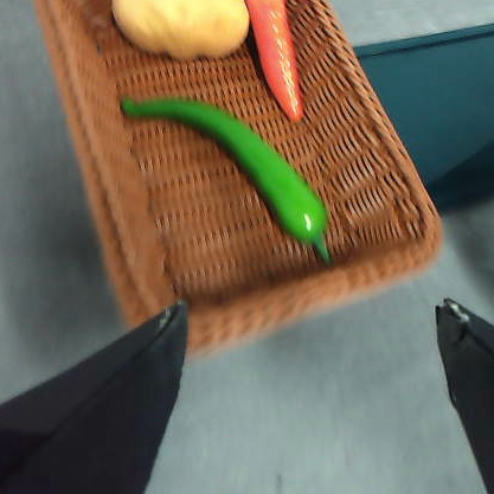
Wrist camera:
How far must the arm move sideways so the gripper is aligned with the pepper located at <262, 166>?
34 millimeters to the left
What's the distance from the claw tips to the carrot located at <271, 8>?
311 millimeters
Check: the potato located at <181, 6> lies to the left of the end effector? Write 1 for yes and 0 for no.
1
vertical gripper-frame offset to the potato located at <181, 6>?
73 millimeters up
Depth to the pepper located at <262, 166>, please.
349 millimeters
